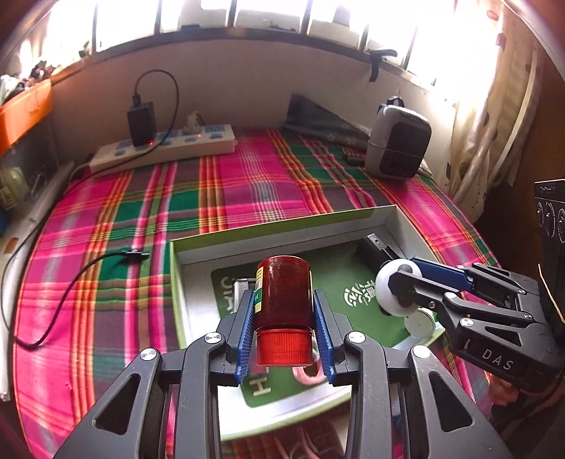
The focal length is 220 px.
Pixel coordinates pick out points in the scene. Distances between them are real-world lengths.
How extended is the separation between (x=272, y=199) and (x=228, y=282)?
0.396 ft

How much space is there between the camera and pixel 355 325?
168mm

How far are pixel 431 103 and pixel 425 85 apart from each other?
6.3 cm

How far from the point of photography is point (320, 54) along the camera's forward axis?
12.13 inches

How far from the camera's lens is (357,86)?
37.2 cm

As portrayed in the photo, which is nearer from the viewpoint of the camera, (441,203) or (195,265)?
(195,265)

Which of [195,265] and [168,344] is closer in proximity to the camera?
[168,344]

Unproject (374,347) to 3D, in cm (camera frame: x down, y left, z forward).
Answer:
(4.0, -3.5, 7.0)

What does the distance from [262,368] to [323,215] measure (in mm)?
139

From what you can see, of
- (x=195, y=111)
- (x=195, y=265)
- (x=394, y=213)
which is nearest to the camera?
(x=195, y=265)

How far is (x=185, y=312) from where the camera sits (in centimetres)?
14.9

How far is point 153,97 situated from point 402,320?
50.4 centimetres

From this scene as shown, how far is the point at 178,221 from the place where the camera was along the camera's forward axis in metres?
0.21

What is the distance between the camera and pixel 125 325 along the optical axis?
0.446ft

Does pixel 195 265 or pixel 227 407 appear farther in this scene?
pixel 195 265

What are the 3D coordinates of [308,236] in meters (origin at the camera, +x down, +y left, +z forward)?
(-0.004, -0.025, 0.211)

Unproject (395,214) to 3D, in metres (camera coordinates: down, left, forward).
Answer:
(-0.031, -0.134, 0.232)

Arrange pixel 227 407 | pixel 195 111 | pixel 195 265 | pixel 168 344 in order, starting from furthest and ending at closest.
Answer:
pixel 195 111
pixel 195 265
pixel 168 344
pixel 227 407

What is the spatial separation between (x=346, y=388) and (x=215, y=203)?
22.4 centimetres

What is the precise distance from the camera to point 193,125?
0.30 meters

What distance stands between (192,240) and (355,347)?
14.2 cm

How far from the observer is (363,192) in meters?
0.30

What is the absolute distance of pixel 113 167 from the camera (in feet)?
0.84
